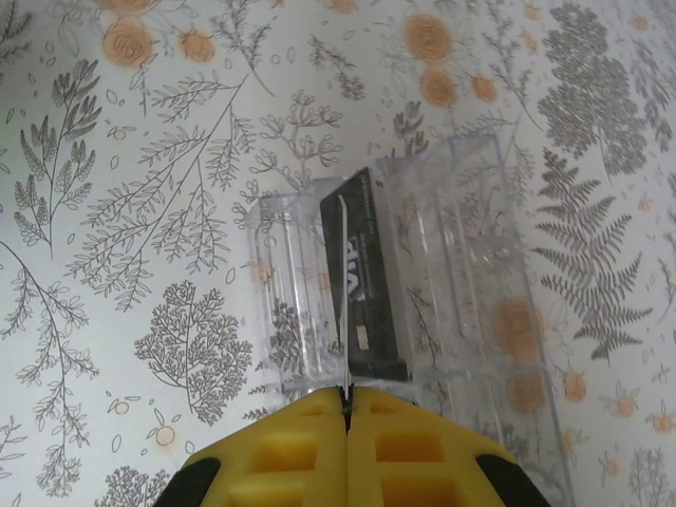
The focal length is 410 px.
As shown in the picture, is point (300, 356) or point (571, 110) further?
point (571, 110)

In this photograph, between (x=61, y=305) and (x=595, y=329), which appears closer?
(x=61, y=305)

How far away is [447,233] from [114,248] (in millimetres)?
199

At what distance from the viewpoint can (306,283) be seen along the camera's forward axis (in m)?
0.242

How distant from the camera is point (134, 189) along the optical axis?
227 mm

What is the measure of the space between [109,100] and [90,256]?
0.090 m

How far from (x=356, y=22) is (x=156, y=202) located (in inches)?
7.25

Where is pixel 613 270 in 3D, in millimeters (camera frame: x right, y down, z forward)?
(204, 13, 305)

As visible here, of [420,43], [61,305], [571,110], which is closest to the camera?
[61,305]

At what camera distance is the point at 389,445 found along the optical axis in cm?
7.1

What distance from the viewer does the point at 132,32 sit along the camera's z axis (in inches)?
9.58

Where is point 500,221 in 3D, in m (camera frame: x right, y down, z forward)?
(0.111, -0.022, 0.287)

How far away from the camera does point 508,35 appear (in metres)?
0.323

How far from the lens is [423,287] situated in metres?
0.262

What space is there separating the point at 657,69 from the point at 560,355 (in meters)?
0.280

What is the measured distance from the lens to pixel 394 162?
273mm

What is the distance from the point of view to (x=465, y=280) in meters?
0.271
